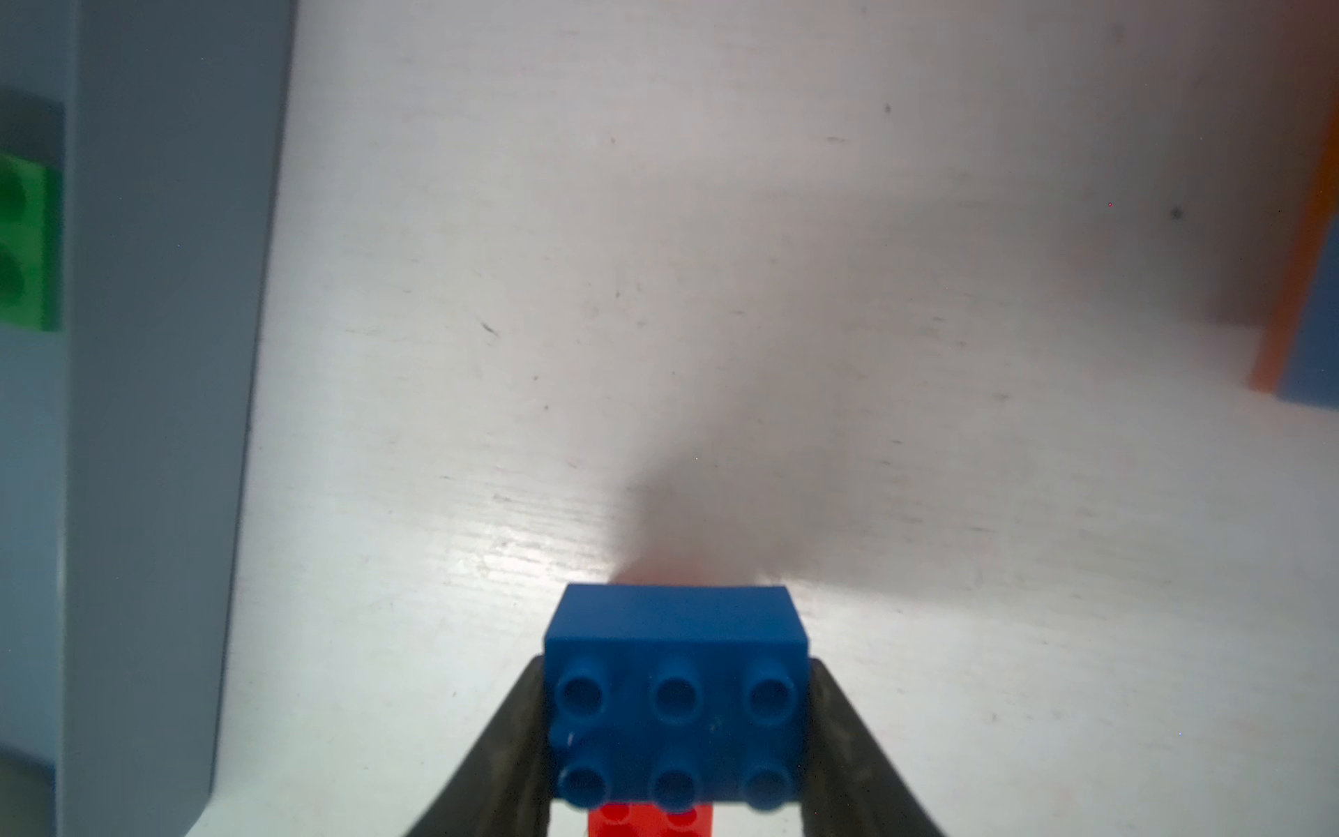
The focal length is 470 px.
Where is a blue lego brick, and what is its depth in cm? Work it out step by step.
Pixel: (676, 669)
Endpoints: (546, 697), (804, 701)
Size in pixels = √((804 - 546)² + (701 - 697)²) = 258 px
Physical size ≈ 4.3 cm
Depth = focal length · physical size / size in pixels = 470 · 4.3 / 258 = 7.8 cm
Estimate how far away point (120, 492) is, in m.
0.10
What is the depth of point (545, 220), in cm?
10.4
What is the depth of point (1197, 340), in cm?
10.3
